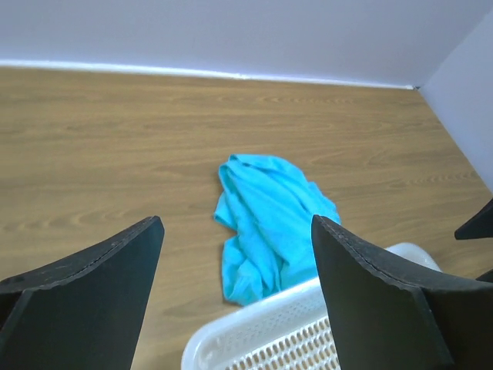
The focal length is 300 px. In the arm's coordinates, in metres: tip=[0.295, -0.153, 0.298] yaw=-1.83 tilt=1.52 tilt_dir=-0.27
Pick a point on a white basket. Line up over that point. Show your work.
White basket: at (281, 331)
Spot straight below the gripper: (184, 332)
Gap right in the image ~ 0.127 m
Gap up in the image ~ 0.006 m
Image right, in the arm's axes = (cos(yaw), sin(yaw)) = (cos(-1.83), sin(-1.83)) = (-0.256, -0.967)
Image up, in the arm's axes = (-sin(yaw), cos(yaw)) = (0.967, -0.256)
Move = gap right * image right + gap up * image up = 0.127 * (-0.256, -0.967) + 0.006 * (0.967, -0.256) = (-0.027, -0.124) m
New position = tip + move = (0.295, -0.153) + (-0.027, -0.124) = (0.268, -0.277) m
Length of the move = sqrt((-0.027)**2 + (-0.124)**2) = 0.127 m
Already lined up (within 0.02 m)? 0.127 >= 0.02, so no
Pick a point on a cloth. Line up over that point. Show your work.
Cloth: at (267, 203)
Spot straight below the gripper: (184, 332)
Gap right in the image ~ 0.094 m
Gap up in the image ~ 0.162 m
Image right, in the arm's axes = (cos(yaw), sin(yaw)) = (cos(-1.83), sin(-1.83)) = (-0.256, -0.967)
Image up, in the arm's axes = (-sin(yaw), cos(yaw)) = (0.967, -0.256)
Move = gap right * image right + gap up * image up = 0.094 * (-0.256, -0.967) + 0.162 * (0.967, -0.256) = (0.133, -0.132) m
New position = tip + move = (0.295, -0.153) + (0.133, -0.132) = (0.428, -0.285) m
Length of the move = sqrt(0.133**2 + (-0.132)**2) = 0.187 m
Already lined up (within 0.02 m)? 0.187 >= 0.02, so no
